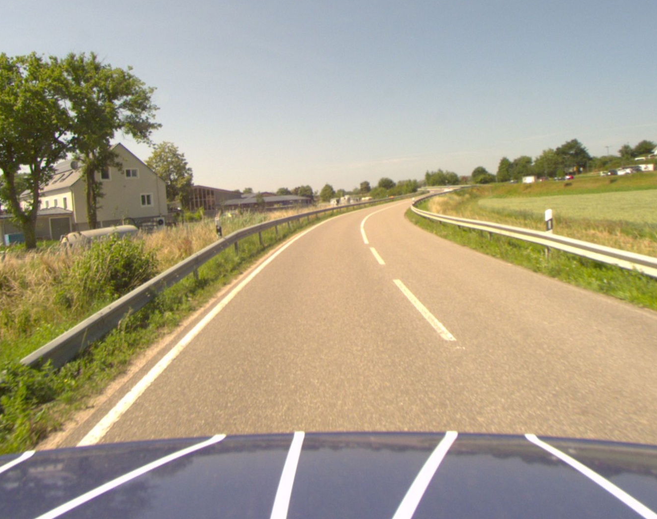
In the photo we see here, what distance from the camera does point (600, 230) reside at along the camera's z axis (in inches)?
857

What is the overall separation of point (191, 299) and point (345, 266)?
460 centimetres

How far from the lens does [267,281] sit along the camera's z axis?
966cm

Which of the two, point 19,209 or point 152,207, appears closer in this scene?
point 19,209

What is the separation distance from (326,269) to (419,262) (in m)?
2.71

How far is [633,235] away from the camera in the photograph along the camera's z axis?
19.3 m

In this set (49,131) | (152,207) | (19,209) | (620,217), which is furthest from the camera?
(152,207)

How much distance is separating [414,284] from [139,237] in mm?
12339

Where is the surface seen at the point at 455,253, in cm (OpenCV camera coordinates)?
(382, -23, 1410)

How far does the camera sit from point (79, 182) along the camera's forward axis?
45276 mm

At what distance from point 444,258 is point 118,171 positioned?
45.5 meters

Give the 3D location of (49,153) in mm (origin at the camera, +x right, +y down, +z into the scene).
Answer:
(-21056, -7885, 31845)

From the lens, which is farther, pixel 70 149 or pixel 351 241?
pixel 70 149

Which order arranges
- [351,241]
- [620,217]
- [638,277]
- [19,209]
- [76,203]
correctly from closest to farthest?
[638,277] → [351,241] → [620,217] → [19,209] → [76,203]

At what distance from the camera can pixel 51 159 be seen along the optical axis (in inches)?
1303

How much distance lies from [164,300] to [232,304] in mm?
1106

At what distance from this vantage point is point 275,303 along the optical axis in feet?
24.9

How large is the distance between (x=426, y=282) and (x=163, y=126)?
38.3m

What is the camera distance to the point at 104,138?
104 ft

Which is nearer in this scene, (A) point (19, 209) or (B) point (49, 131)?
(B) point (49, 131)

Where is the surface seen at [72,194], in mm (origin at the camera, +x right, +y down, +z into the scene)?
(-27234, -6798, 45586)

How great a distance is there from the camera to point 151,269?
10.1 metres

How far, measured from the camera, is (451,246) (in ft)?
52.1
